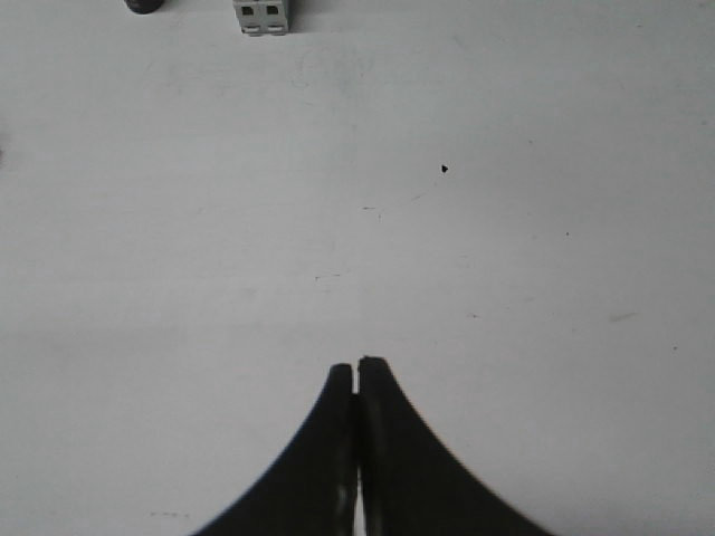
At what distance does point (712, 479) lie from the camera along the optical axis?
0.282 metres

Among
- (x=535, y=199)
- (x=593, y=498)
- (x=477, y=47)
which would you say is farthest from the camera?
(x=477, y=47)

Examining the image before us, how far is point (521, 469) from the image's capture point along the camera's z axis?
0.287 meters

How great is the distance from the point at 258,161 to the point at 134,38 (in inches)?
5.87

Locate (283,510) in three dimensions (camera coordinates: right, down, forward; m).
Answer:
(-0.008, 0.030, 0.065)

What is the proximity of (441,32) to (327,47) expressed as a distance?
0.085 metres

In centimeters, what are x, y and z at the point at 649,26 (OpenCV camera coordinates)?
(21.5, -16.7, 40.4)

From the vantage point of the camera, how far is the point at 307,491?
0.070 m

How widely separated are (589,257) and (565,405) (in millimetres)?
91

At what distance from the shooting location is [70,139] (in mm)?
382

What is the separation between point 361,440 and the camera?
9.2cm

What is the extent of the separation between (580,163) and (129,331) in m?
0.300

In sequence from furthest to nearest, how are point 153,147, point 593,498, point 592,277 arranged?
point 153,147 → point 592,277 → point 593,498

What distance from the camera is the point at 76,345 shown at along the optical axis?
0.323 metres

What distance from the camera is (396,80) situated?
1.288ft

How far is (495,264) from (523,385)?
0.073 meters

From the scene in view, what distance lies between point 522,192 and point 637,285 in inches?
3.41

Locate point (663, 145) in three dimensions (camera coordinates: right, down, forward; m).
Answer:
(0.202, -0.072, 0.363)

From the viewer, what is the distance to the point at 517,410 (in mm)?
299

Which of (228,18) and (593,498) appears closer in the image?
(593,498)

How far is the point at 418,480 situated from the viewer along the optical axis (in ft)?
0.236

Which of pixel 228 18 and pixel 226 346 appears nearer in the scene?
pixel 226 346
